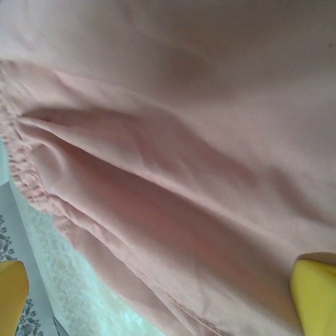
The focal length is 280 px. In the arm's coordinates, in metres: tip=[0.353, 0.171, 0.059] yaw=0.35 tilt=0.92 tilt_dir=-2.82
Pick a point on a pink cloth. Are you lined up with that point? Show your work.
Pink cloth: at (165, 154)
Where the gripper would land if lowered straight down: (218, 240)
Error right in the image ≈ -0.030 m
Error up in the image ≈ 0.028 m
Image right, in the arm's axes = (cos(yaw), sin(yaw)) = (cos(0.35), sin(0.35)) = (0.939, 0.343)
Image up, in the arm's axes = (-sin(yaw), cos(yaw)) = (-0.343, 0.939)
Move = error right × image right + error up × image up = -0.030 × (0.939, 0.343) + 0.028 × (-0.343, 0.939) = (-0.038, 0.016) m
Goal = tip + move = (0.353, 0.171) + (-0.038, 0.016) = (0.315, 0.187) m
Distance to move = √((-0.038)² + 0.016²) = 0.041 m
Lined up (within 0.02 m)? 0.041 ≥ 0.02, so no
